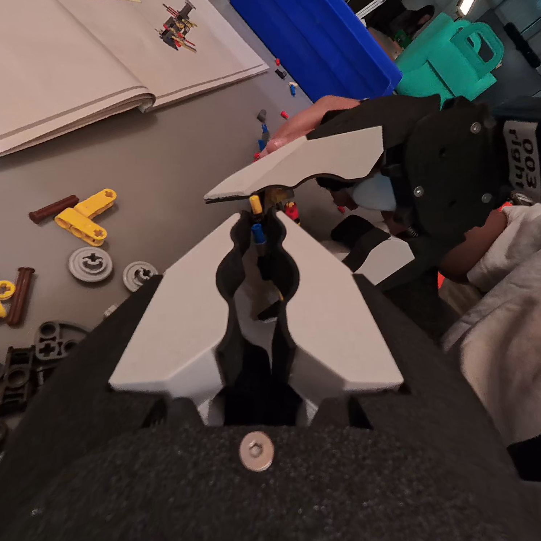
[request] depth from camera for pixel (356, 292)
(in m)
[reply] 0.091 metres
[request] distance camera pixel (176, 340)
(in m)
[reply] 0.075 metres
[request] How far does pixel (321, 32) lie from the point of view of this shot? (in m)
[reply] 0.396 metres
